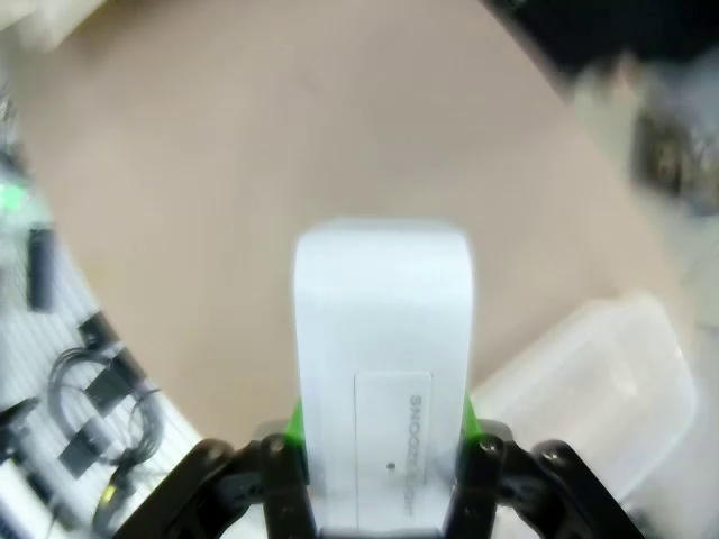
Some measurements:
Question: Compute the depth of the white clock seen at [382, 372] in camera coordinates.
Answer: around 97 millimetres

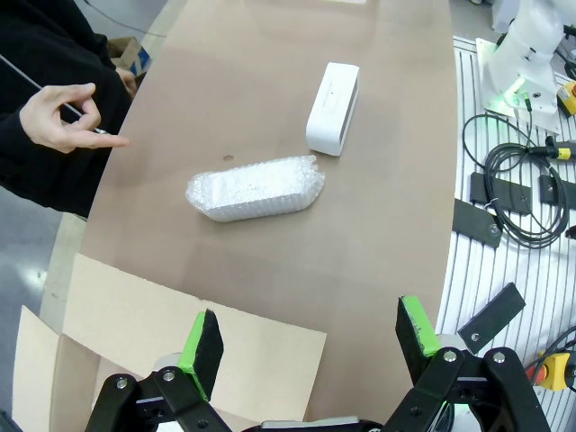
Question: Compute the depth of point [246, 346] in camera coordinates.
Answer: around 326 millimetres

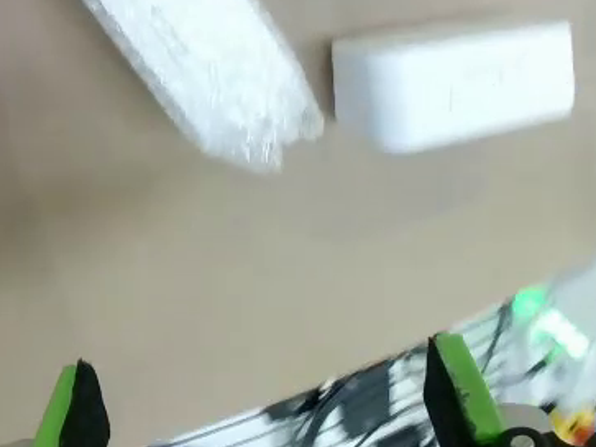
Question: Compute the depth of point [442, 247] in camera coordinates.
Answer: around 410 millimetres

